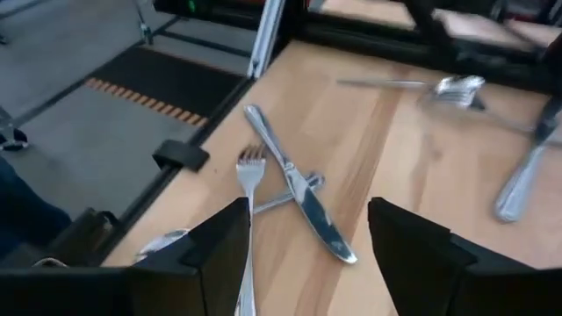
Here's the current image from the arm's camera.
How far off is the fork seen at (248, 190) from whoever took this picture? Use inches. roughly 11.1 inches
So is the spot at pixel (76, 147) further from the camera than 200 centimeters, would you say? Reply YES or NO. NO
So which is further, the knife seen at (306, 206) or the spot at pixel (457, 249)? the knife seen at (306, 206)
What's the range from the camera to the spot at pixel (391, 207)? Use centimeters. roughly 9.7 centimeters
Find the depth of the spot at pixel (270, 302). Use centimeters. roughly 21.6 centimeters
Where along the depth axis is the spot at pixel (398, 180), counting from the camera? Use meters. roughly 0.286 meters
